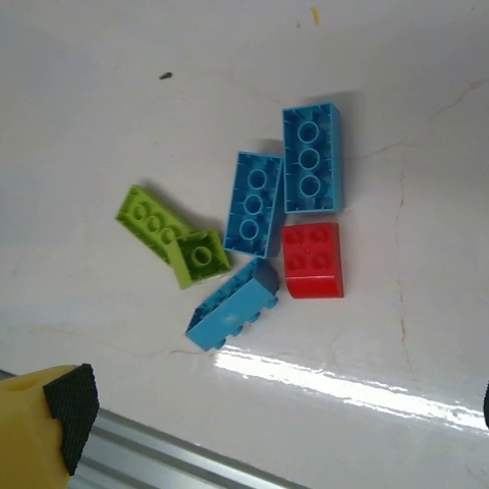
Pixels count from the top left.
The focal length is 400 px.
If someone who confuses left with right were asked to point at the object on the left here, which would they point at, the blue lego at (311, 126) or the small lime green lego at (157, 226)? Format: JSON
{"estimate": "the blue lego"}
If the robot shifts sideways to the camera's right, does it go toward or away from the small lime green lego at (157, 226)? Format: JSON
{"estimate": "away from"}
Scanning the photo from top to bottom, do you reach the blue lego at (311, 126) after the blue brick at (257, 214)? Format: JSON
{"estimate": "no"}
